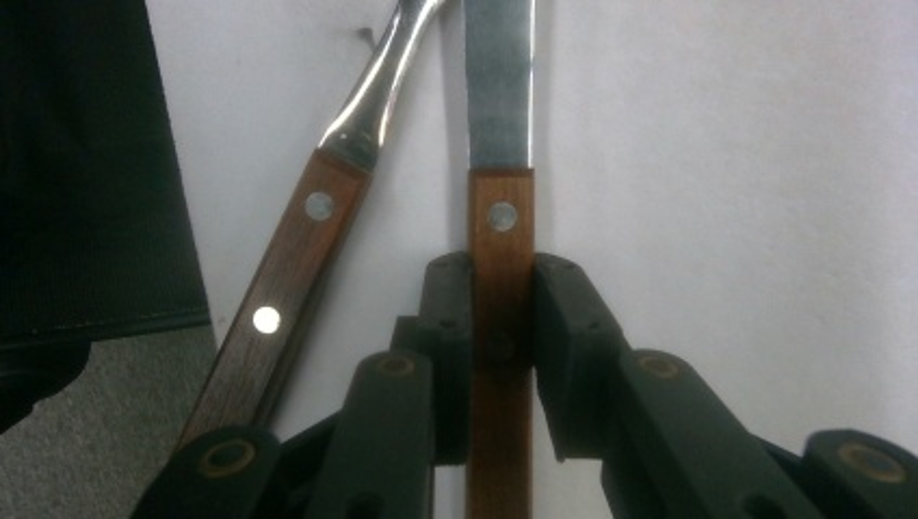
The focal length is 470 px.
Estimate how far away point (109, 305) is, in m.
0.236
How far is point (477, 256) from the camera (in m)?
0.086
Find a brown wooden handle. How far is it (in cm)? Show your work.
Position in the image: (250, 368)
Endpoints: (244, 295), (307, 323)
Size in the image = √((307 - 244)² + (323 - 295)²) = 69 px
True size ≈ 1.5 cm
Depth = focal length · true size / size in the image = 470 · 1.5 / 69 = 10.2 cm
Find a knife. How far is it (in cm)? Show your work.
Position in the image: (512, 251)
Endpoints: (473, 259), (533, 259)
Size in the image = 533 - 473 = 60 px
True size ≈ 1.1 cm
Depth = focal length · true size / size in the image = 470 · 1.1 / 60 = 8.6 cm
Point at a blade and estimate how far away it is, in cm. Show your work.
Position in the image: (501, 113)
Endpoints: (468, 84), (531, 84)
Size in the image = 531 - 468 = 63 px
True size ≈ 1.1 cm
Depth = focal length · true size / size in the image = 470 · 1.1 / 63 = 8.2 cm
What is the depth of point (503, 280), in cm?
8.6
